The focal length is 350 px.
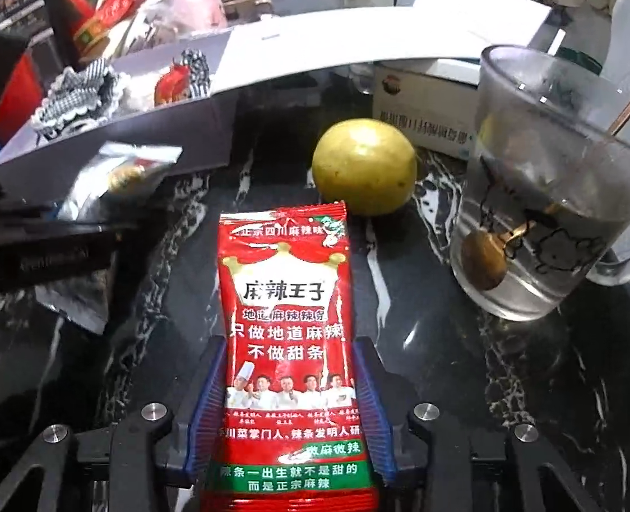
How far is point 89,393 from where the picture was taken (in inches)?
5.37

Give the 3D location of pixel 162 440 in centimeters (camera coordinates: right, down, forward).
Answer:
(-3.6, 4.5, 6.8)

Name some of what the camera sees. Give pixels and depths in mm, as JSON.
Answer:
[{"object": "spoon", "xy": [485, 260], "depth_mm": 141}, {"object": "yellow-green fruit", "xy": [364, 166], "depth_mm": 167}, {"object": "red spicy-strip packet", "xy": [290, 348], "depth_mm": 117}]

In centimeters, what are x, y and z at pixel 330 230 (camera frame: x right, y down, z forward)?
(0.7, -1.1, 15.4)

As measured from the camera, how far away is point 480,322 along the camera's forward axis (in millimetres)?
156

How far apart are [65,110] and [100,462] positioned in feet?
1.027

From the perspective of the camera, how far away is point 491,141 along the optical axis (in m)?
0.108

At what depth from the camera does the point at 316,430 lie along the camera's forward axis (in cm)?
10.0

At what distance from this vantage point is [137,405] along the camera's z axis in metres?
0.135

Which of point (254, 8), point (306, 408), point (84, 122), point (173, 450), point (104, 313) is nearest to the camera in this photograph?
point (173, 450)

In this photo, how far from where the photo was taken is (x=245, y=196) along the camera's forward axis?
0.734 ft

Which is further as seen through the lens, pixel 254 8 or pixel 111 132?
pixel 254 8

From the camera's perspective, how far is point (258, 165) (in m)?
0.245

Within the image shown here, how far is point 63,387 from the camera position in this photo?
13.7 cm

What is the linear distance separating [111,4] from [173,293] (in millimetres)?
583

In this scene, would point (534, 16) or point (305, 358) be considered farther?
point (534, 16)

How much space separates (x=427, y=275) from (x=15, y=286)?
18.5 cm

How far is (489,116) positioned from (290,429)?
0.415ft
